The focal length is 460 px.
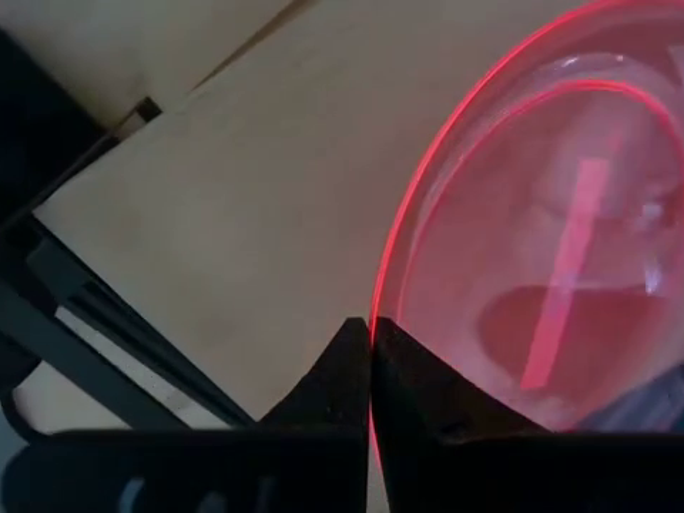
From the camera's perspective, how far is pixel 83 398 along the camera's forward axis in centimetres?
33.1

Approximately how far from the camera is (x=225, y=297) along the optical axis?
0.486 ft

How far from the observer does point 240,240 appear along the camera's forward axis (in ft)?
0.458

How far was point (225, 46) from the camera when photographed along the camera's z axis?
242 mm

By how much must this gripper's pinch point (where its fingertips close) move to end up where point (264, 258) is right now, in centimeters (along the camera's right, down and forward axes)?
(-3.1, -2.0, 3.5)

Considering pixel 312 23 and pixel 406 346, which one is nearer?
pixel 406 346

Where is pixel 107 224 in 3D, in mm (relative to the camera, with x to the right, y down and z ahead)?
(-67, -9, 130)

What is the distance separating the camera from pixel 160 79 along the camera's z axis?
24.3 cm

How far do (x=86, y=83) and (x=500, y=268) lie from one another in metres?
0.227

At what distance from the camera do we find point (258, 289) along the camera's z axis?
14.9cm

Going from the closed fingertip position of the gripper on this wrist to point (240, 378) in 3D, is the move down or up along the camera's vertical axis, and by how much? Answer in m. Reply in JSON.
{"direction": "down", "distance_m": 0.024}

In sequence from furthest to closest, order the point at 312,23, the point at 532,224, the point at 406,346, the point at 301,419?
1. the point at 532,224
2. the point at 312,23
3. the point at 406,346
4. the point at 301,419

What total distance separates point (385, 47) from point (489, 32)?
2.8cm

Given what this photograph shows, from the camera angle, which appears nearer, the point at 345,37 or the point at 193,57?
the point at 345,37

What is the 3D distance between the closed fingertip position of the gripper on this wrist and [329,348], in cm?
2.5

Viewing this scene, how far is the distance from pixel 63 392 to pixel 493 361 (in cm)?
31.2

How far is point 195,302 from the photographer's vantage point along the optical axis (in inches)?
5.80

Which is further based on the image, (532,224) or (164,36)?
(164,36)

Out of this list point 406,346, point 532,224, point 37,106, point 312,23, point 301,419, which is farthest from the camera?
point 37,106

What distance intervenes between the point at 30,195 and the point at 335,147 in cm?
15.7

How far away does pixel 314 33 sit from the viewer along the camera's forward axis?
117 millimetres

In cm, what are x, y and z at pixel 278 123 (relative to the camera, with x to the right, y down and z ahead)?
(-1.7, -3.6, 12.6)

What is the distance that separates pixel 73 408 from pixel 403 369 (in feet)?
1.130

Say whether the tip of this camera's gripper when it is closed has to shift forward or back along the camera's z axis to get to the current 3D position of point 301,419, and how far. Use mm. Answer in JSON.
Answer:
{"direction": "back", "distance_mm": 49}

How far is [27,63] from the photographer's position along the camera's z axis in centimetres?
21.4

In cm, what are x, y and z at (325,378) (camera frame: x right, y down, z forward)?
(-0.3, 1.9, 7.3)

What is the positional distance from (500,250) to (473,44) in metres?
0.058
